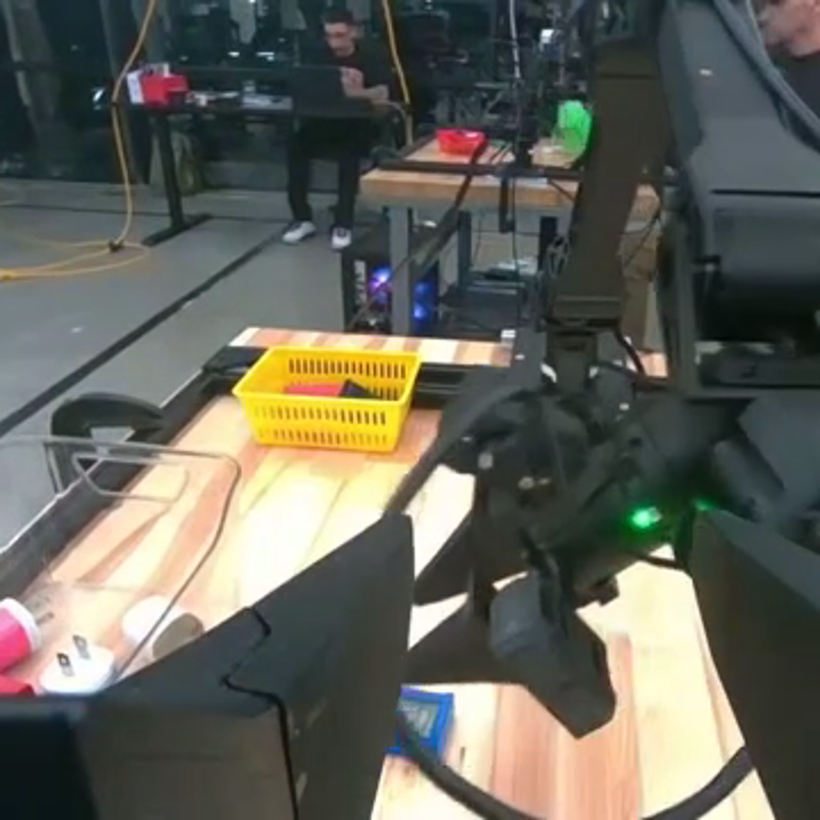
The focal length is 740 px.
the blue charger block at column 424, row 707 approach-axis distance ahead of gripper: 24 cm
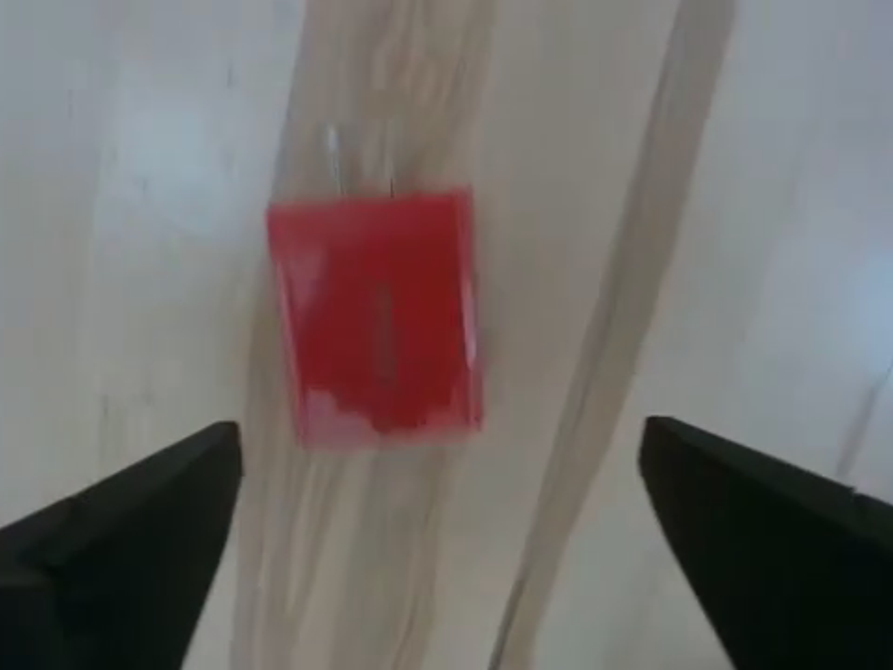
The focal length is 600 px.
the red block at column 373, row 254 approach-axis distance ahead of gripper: 3 cm
